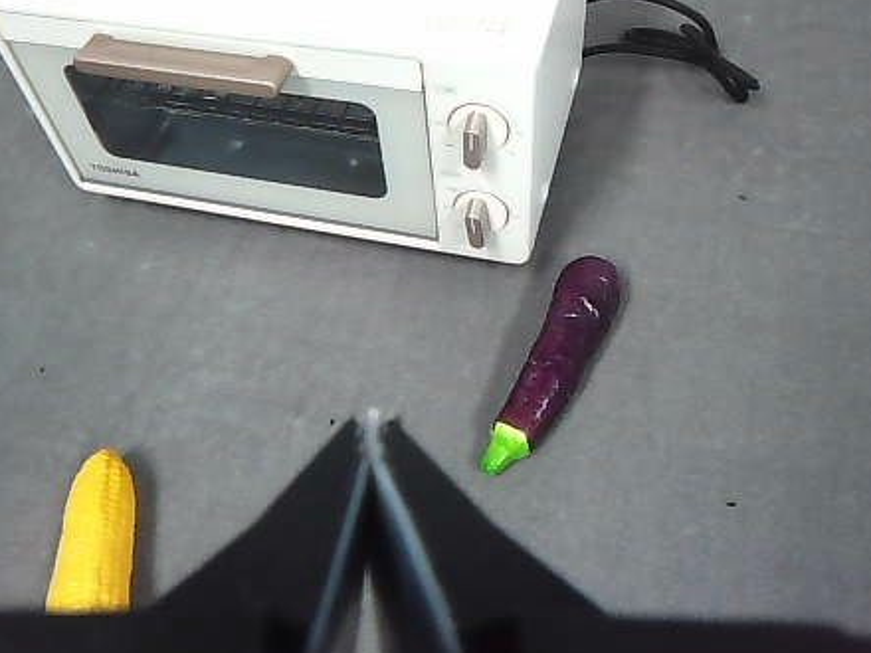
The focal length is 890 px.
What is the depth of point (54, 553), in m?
0.553
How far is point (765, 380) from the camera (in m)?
0.576
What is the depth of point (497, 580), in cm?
8.5
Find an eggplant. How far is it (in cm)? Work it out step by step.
Pixel: (580, 313)
Endpoints: (513, 462), (603, 257)
Apparent span = √((603 − 513)² + (462 − 257)²) = 224 px
Real span ≈ 15.2 cm
Depth = focal length × real span / apparent span = 890 × 15.2 / 224 = 60.4 cm
